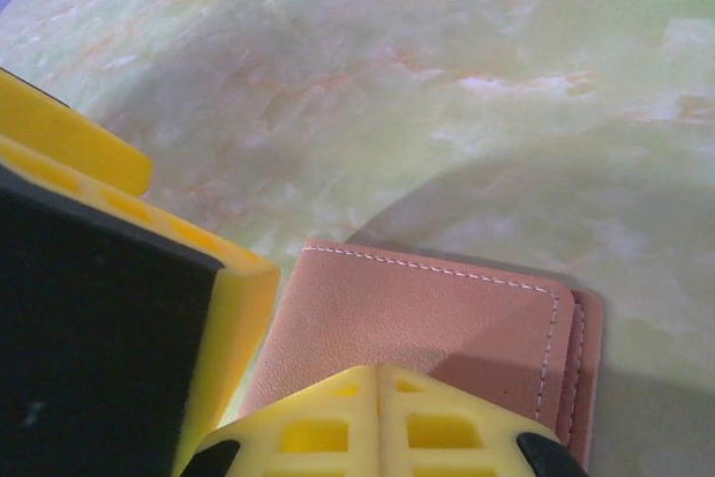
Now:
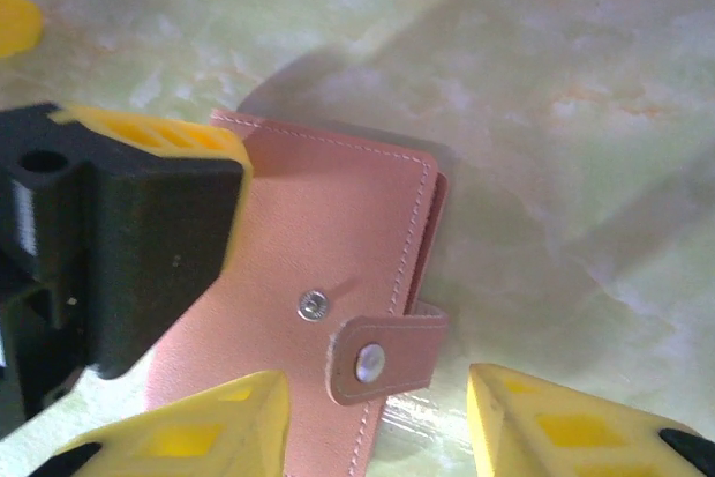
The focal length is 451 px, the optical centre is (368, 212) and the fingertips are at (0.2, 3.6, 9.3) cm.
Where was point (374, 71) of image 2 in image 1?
[505, 216]
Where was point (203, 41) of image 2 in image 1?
[322, 201]
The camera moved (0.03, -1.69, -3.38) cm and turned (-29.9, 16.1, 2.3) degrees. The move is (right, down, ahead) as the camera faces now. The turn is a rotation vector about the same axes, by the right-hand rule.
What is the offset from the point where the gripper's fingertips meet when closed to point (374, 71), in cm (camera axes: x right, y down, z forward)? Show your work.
Match in image 1: (505, 216)
Lens distortion: small
Without the rotation = (505, 216) rotated by (29.9, -16.1, -2.3) degrees = (376, -41)
Parallax in y = -41 − 71 = -112 px
Pixels from centre = -41 − 212 = -253 px
Depth = (focal length × move down − pixels from centre × move ahead) ÷ parallax = (451 × (-1.69) − (-253) × (-3.38)) ÷ (-112) = (-762.19 − 855.14) ÷ (-112) = -1617.33 ÷ (-112) = 14.4 cm
Right of the camera = (x − centre x) × depth ÷ focal length = (374 − 368) × 14.4 ÷ 451 = 0.2 cm
Down from the camera = (y − centre y) × depth ÷ focal length = (71 − 212) × 14.4 ÷ 451 = -4.5 cm
Offset = (right, down, depth) − fingertips = (0.2, -4.5, 14.4) − (0.2, 3.6, 9.3) = (0.0, -8.1, 5.1) cm
Is that point where the fingertips would close? no
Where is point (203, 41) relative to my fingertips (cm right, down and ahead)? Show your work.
Match in image 1: (322, 201)
Lens distortion: small
Without the rotation = (322, 201) rotated by (29.9, -16.1, -2.3) degrees = (156, -71)
Parallax in y = -71 − 41 = -112 px
Pixels from centre = -71 − 212 = -283 px
Depth = (focal length × move down − pixels from centre × move ahead) ÷ parallax = (451 × (-1.69) − (-283) × (-3.38)) ÷ (-112) = (-762.19 − 956.54) ÷ (-112) = -1718.73 ÷ (-112) = 15.3 cm
Right of the camera = (x − centre x) × depth ÷ focal length = (203 − 368) × 15.3 ÷ 451 = -5.6 cm
Down from the camera = (y − centre y) × depth ÷ focal length = (41 − 212) × 15.3 ÷ 451 = -5.8 cm
Offset = (right, down, depth) − fingertips = (-5.6, -5.8, 15.3) − (0.2, 3.6, 9.3) = (-5.8, -9.4, 6.0) cm
Is that point where the fingertips would close? no
